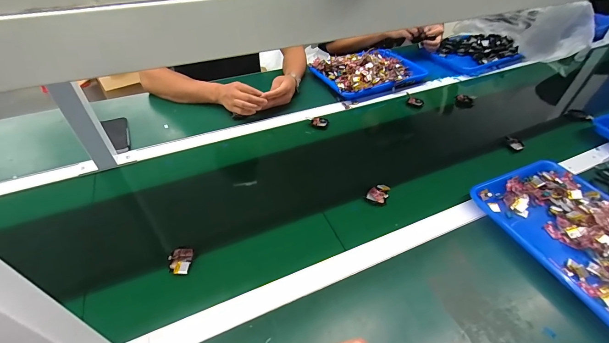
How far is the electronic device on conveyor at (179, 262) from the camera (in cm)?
48.7
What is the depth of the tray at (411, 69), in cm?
97.6
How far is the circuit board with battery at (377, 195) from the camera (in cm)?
60.5
